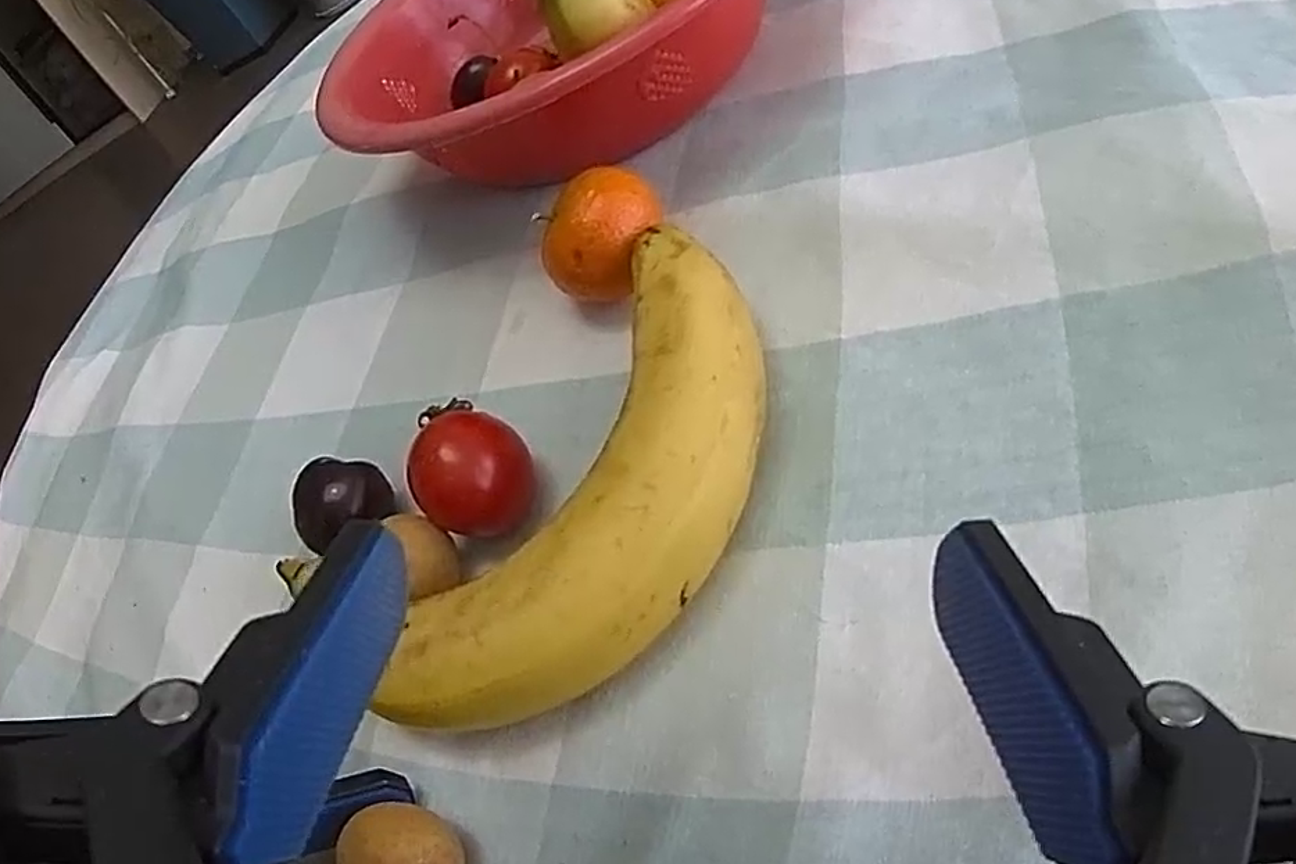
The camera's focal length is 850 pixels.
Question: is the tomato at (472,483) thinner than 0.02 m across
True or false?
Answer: false

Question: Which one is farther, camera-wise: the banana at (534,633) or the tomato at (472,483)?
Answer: It's the tomato.

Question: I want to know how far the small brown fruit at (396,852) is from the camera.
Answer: 0.14 m or so.

